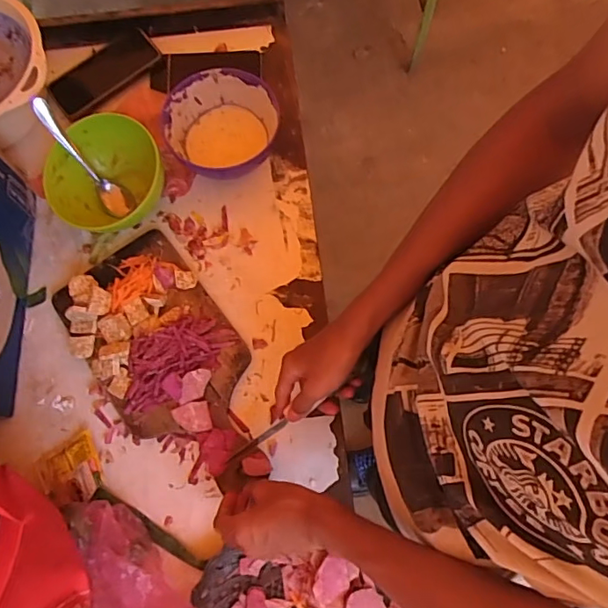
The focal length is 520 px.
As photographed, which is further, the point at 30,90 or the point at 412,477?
the point at 30,90

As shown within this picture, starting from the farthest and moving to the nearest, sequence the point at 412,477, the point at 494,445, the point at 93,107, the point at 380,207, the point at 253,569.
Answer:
1. the point at 380,207
2. the point at 93,107
3. the point at 253,569
4. the point at 412,477
5. the point at 494,445

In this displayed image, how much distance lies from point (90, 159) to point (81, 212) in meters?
0.08

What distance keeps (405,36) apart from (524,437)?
1.69 meters

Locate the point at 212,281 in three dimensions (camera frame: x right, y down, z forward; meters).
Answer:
(-0.119, -0.029, 0.674)

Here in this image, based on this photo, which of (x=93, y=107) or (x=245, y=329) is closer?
(x=245, y=329)

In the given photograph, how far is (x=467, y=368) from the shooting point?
0.32 m

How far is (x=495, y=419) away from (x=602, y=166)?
14.2 cm

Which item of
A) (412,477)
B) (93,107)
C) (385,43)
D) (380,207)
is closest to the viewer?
(412,477)

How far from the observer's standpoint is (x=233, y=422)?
61.7cm

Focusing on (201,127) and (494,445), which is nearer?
(494,445)

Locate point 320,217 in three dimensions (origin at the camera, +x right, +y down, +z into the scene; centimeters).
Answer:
(4.4, -23.6, 142.2)

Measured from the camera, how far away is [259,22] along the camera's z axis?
0.79 metres

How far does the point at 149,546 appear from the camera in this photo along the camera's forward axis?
1.847ft

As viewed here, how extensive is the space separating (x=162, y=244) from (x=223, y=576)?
15.86 inches

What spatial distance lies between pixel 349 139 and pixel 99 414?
116.0cm

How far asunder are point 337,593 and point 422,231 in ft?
1.25

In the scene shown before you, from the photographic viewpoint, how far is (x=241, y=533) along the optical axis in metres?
0.50

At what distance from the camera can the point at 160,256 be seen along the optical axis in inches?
26.43

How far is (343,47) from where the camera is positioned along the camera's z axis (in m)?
1.61

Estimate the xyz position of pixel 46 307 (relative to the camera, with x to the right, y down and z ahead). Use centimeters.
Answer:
(-33.5, 0.4, 67.6)

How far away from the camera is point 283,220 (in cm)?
69.9

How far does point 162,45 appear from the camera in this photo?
811mm
